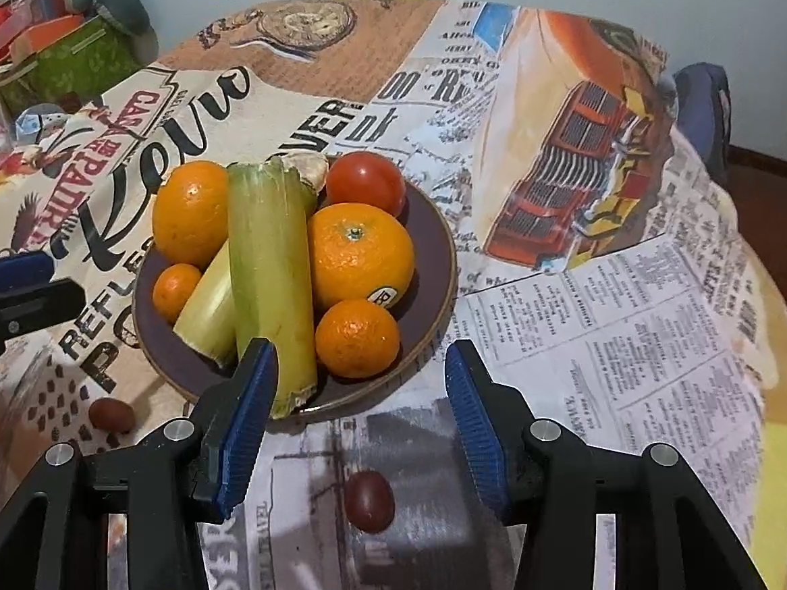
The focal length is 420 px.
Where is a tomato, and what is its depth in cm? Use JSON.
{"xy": [366, 183], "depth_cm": 23.8}
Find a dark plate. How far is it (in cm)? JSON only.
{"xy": [435, 234], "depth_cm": 24.4}
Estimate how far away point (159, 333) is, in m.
0.216
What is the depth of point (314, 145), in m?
0.346
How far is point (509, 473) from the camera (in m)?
0.067
